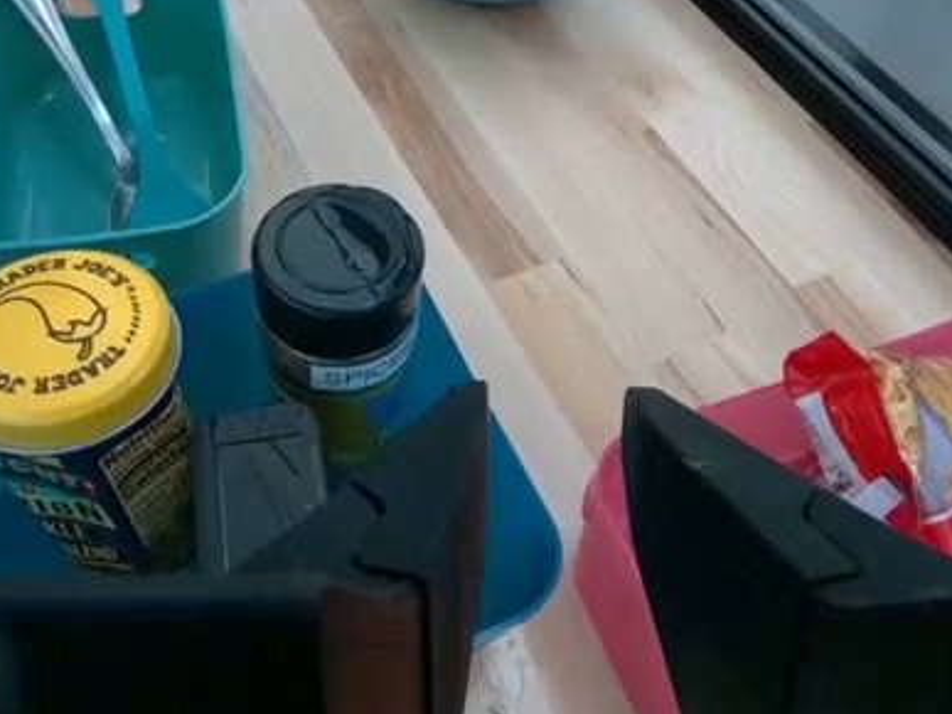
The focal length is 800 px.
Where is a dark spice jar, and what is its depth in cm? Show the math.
Pixel: (340, 242)
Edge pixels: (261, 324), (416, 324)
Size in pixels = 416 - 261 = 155 px
Real size ≈ 4.0 cm
Distance from the camera = focal length · real size / size in pixels = 800 · 4.0 / 155 = 20.6 cm
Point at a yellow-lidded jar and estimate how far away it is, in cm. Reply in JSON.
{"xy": [55, 355], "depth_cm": 17.0}
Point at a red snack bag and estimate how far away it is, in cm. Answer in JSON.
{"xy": [940, 454], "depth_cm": 21.4}
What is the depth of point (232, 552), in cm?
17.8
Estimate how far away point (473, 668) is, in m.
0.250
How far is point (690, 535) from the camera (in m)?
0.079
